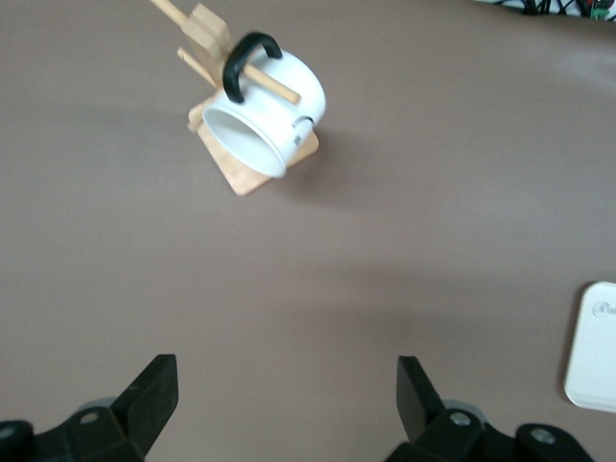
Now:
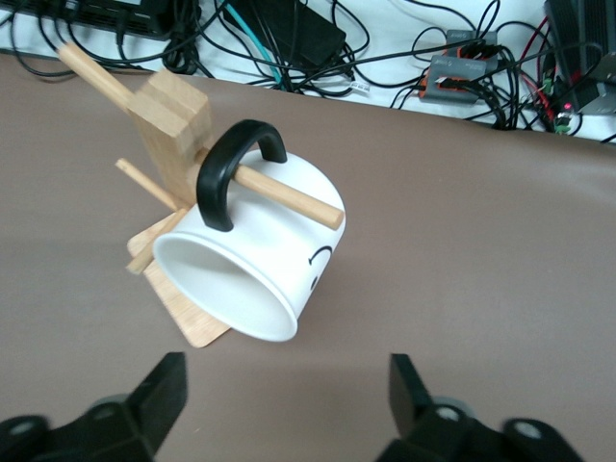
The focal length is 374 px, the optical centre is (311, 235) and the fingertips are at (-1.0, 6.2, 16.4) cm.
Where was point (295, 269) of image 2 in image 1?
[283, 130]
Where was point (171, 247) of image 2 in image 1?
[212, 115]
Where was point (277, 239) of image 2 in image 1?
[271, 110]
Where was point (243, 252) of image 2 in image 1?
[252, 119]
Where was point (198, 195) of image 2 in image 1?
[224, 82]
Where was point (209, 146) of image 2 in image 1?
[230, 50]
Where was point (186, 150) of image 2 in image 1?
[215, 55]
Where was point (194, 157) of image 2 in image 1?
[221, 57]
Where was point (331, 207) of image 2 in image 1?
[293, 92]
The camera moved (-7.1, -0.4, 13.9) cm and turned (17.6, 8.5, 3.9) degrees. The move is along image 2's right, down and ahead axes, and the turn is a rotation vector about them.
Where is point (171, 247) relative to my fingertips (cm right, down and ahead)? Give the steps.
In image 1: (212, 115)
Lens distortion: small, but the point shifts too little to triangulate reliably
Depth ≈ 21.6 cm
Right of the camera = (x − centre x) × depth ÷ focal length = (171 − 311) × 21.6 ÷ 374 = -8.1 cm
Down from the camera = (y − centre y) × depth ÷ focal length = (247 − 235) × 21.6 ÷ 374 = 0.7 cm
From the fingertips = (right, down, depth) − fingertips = (-8.1, 0.7, 21.6) − (-1.0, 6.2, 16.4) = (-7.1, -5.5, 5.2) cm
Is that point where the fingertips would close? no
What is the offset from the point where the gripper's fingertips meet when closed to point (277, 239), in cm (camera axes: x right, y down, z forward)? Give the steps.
In image 1: (271, 110)
Lens distortion: small
Corrected for the turn = (271, 110) rotated by (-17.6, -8.5, -3.9) degrees = (212, 232)
Disparity in x = 212 − 277 = -65 px
Pixels from centre = 212 − 311 = -99 px
Depth = (focal length × move right − pixels from centre × move ahead) ÷ disparity = (374 × (-7.1) − (-99) × 13.9) ÷ (-65) = (-2655.4 − (-1376.1)) ÷ (-65) = -1279.3 ÷ (-65) = 19.7 cm
Right of the camera = (x − centre x) × depth ÷ focal length = (277 − 311) × 19.7 ÷ 374 = -1.8 cm
Down from the camera = (y − centre y) × depth ÷ focal length = (239 − 235) × 19.7 ÷ 374 = 0.2 cm
From the fingertips = (right, down, depth) − fingertips = (-1.8, 0.2, 19.7) − (-1.0, 6.2, 16.4) = (-0.8, -6.0, 3.3) cm
Is that point where the fingertips would close? no
